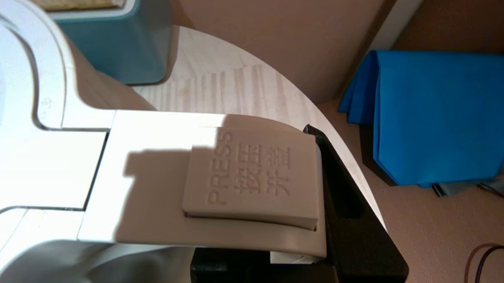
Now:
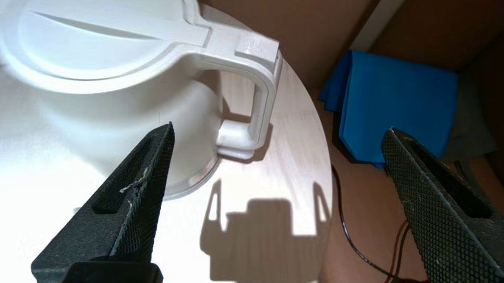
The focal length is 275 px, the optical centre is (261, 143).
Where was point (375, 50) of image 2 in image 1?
[401, 46]
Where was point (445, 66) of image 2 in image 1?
[491, 49]
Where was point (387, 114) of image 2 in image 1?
[430, 123]
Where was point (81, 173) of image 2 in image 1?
out of view
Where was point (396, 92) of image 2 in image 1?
[437, 93]
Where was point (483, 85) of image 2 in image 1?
out of view
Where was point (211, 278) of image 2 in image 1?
out of view
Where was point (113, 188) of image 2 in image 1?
on the gripper
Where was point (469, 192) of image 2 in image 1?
on the gripper
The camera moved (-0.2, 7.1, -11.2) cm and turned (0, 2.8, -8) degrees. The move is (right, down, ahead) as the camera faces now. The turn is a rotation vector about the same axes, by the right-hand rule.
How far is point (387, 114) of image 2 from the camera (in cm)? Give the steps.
In image 1: (430, 123)
Lens distortion: small
With the camera's turn undone = (430, 123) rotated by (0, -2.8, 8) degrees = (413, 146)
Shift in y = 146 − 114 = 32 px
Pixels from centre = 146 − 143 = 3 px
Depth = (focal length × move down − pixels from centre × move ahead) ÷ shift = (275 × 7.1 − 3 × (-11.2)) ÷ 32 = (1952.5 − (-33.6)) ÷ 32 = 1986.1 ÷ 32 = 62.1 cm
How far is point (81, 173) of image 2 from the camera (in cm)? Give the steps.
In image 1: out of view, so can't triangulate
Depth ≈ 29.9 cm
